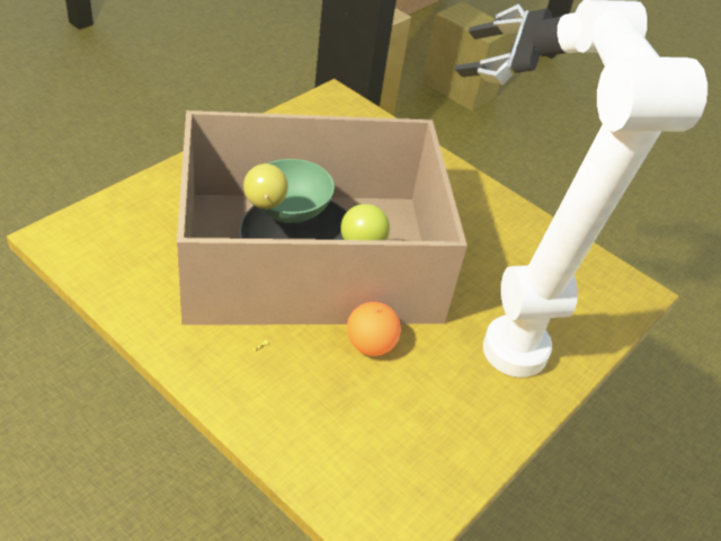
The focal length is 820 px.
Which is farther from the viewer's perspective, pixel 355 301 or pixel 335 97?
pixel 335 97

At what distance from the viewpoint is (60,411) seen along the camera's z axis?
2.075m

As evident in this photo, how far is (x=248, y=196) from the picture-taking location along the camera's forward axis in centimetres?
123.4

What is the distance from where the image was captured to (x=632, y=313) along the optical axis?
52.94 inches

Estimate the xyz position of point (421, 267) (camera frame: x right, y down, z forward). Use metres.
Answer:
(0.088, -0.004, 1.183)

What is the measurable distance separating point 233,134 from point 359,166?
0.727 ft

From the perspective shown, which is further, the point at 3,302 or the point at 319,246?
the point at 3,302

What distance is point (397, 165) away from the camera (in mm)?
1418

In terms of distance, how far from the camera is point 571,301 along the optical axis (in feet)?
3.713

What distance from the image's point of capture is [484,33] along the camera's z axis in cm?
141.1

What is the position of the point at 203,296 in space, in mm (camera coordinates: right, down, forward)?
(-225, 38, 1180)

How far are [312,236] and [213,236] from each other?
0.534 ft

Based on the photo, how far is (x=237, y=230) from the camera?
1369 mm

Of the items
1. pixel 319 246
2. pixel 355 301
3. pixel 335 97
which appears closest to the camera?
pixel 319 246

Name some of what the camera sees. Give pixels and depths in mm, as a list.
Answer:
- bowl (302,191): 1363 mm

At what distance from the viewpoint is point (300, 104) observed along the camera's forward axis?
1.649 m

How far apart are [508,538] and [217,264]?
1197 mm

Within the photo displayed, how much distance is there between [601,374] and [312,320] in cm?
44.5
